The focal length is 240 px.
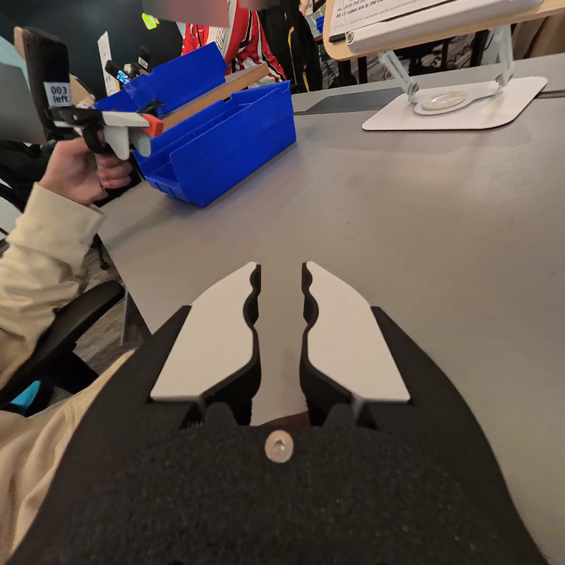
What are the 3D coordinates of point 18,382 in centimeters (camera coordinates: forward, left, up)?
(34.5, 38.4, -14.5)

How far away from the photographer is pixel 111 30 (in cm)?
273.7

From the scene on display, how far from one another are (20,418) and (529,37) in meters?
1.970

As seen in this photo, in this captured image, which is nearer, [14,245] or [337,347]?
[337,347]

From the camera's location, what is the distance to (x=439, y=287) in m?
0.195

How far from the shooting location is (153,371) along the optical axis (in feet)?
0.224

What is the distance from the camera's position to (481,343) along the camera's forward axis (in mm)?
160

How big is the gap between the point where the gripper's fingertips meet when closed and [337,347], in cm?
7.6

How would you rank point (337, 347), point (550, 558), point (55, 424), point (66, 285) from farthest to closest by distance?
1. point (66, 285)
2. point (55, 424)
3. point (550, 558)
4. point (337, 347)

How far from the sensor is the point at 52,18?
8.057 feet

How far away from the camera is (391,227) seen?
25.8 centimetres

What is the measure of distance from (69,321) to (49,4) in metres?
4.063

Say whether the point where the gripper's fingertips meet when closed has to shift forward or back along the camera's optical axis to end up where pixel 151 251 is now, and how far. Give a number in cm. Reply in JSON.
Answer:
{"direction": "forward", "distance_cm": 25.2}

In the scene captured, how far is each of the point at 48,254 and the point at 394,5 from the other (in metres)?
0.603

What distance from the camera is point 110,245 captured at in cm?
46.4

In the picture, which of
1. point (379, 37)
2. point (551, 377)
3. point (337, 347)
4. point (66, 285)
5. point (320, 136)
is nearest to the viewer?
point (337, 347)

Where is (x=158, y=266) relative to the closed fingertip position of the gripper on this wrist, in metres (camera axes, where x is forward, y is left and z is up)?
(0.213, 0.186, 0.015)

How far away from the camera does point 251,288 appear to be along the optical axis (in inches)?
4.01

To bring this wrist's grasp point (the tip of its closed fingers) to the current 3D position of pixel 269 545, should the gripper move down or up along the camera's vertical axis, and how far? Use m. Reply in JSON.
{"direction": "down", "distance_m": 0.051}

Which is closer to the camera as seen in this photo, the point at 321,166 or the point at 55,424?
the point at 55,424

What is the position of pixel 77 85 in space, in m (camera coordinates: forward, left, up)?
(0.899, 0.778, 0.746)

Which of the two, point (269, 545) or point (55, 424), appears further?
point (55, 424)

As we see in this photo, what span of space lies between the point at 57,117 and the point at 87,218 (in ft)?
0.460

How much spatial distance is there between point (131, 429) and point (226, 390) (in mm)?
23

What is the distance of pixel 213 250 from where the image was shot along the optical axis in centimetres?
33.8

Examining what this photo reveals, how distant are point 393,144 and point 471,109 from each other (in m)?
0.121

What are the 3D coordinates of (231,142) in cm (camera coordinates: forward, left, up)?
(41.8, 8.9, 24.6)
